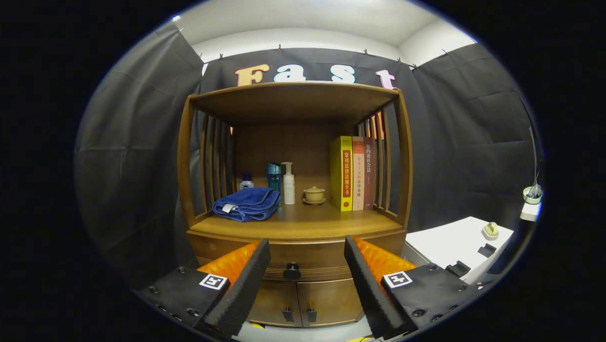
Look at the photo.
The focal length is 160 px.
In camera coordinates, the point at (244, 234) has a depth of 0.336 metres.
From where the picture was taken, the table at (304, 221) is about 0.455 metres away.
From the camera's viewpoint, the farther of the point at (404, 157) and the point at (233, 183) is the point at (233, 183).
The distance between the lens and the closed drawer at (304, 262) is 0.327 metres.
The photo places the point at (241, 239) at a depth of 0.321 metres.
From the viewpoint of this photo, the point at (239, 178) is 0.715 metres away.
Measured from the camera, the point at (224, 174) is 0.606 metres away.
The estimated depth of the point at (428, 123) from the camera is 0.726 metres.
